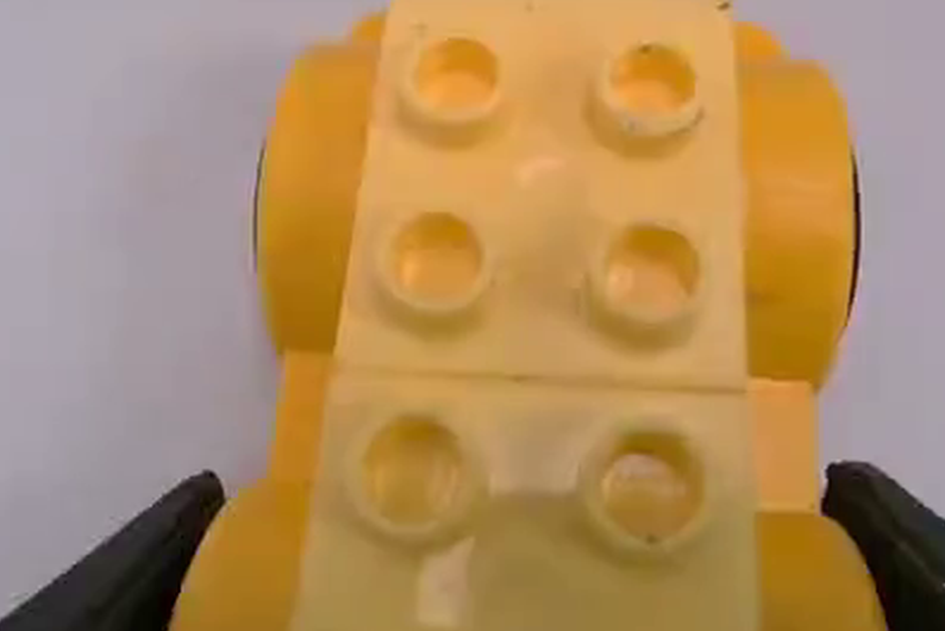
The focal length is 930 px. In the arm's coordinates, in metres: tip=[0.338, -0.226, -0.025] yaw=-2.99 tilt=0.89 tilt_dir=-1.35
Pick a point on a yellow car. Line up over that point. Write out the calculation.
Yellow car: at (543, 198)
Going straight down, the gripper lands at: (529, 520)
Offset right in the image ≈ 0.003 m
Offset up in the image ≈ 0.023 m
Image right, in the arm's axes = (cos(yaw), sin(yaw)) = (cos(-2.99), sin(-2.99)) = (-0.989, -0.151)
Image up, in the arm's axes = (-sin(yaw), cos(yaw)) = (0.151, -0.989)
Move = offset right × image right + offset up × image up = 0.003 × (-0.989, -0.151) + 0.023 × (0.151, -0.989) = (0.001, -0.023) m
Goal = tip + move = (0.338, -0.226) + (0.001, -0.023) = (0.339, -0.249) m
Distance to move = √(0.001² + (-0.023)²) = 0.023 m
Lined up to begin with (within 0.02 m)? 0.023 ≥ 0.02, so no
